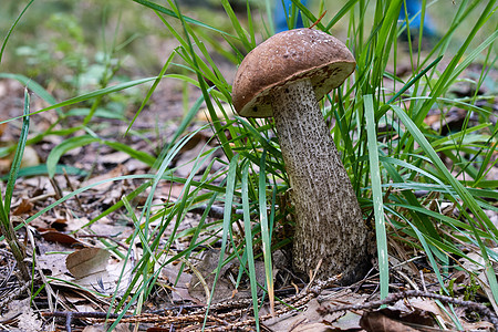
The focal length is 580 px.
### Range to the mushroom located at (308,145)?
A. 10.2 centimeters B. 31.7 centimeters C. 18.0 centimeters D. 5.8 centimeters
B

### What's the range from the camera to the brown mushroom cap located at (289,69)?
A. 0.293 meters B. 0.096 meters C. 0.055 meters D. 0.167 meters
A

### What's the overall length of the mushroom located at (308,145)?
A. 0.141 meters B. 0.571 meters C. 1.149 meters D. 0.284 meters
A

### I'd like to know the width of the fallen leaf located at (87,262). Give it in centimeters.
1.7 centimeters

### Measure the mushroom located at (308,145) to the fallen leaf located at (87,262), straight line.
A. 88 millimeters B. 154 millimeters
B

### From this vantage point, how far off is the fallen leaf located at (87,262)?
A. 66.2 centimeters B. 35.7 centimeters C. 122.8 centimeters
B

